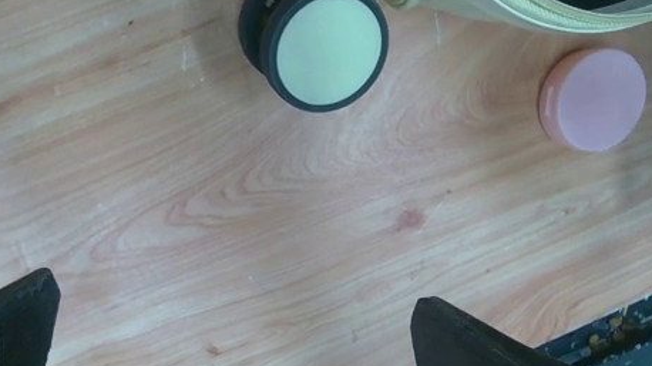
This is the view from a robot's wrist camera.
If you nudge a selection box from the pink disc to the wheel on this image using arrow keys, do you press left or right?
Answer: Left.
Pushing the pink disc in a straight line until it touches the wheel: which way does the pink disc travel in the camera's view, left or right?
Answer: Left.
